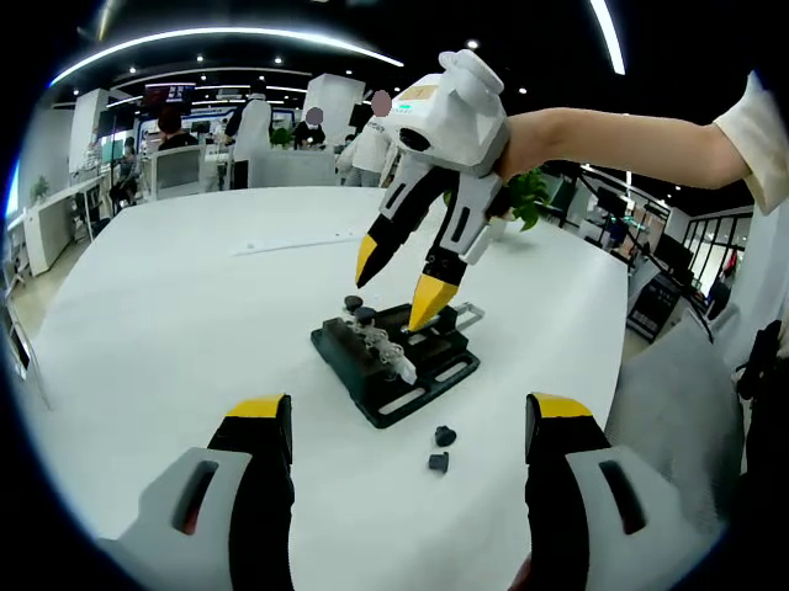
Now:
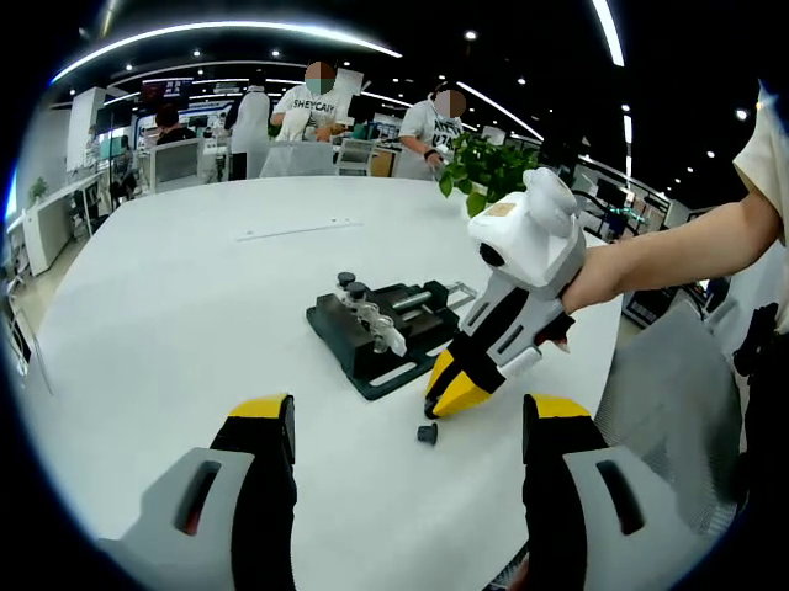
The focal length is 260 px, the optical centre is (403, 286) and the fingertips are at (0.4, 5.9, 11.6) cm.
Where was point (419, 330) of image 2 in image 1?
[429, 355]
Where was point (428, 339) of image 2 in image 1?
[437, 363]
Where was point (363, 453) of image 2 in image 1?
[372, 482]
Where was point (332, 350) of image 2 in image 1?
[339, 376]
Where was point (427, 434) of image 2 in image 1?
[438, 462]
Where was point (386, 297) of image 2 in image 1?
[394, 320]
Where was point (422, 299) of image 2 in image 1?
[431, 323]
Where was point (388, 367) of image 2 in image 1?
[398, 394]
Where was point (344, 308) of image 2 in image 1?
[352, 334]
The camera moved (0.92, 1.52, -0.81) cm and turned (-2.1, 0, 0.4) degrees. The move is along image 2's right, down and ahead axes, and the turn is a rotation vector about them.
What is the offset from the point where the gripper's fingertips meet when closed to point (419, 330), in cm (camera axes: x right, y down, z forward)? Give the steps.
In image 1: (429, 355)
Lens distortion: too large to triangulate
Depth by eye: about 27.0 cm
Right of the camera = (x - centre x) * depth / focal length = (419 - 403) * 27.0 / 260 = 1.7 cm
Down from the camera = (y - centre y) * depth / focal length = (330 - 286) * 27.0 / 260 = 4.6 cm
Offset = (right, down, depth) - fingertips = (1.7, 4.6, 27.0) - (0.4, 5.9, 11.6) = (1.3, -1.3, 15.4) cm
Between the fingers? no
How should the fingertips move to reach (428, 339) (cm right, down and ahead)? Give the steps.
In image 1: (437, 363)
Lens distortion: too large to triangulate
Depth by eye: about 28.3 cm
Right of the camera: about 2.8 cm
Down from the camera: about 5.9 cm
Offset = (right, down, depth) - fingertips = (2.8, 5.9, 28.3) - (0.4, 5.9, 11.6) = (2.4, 0.0, 16.7) cm
Between the fingers? no
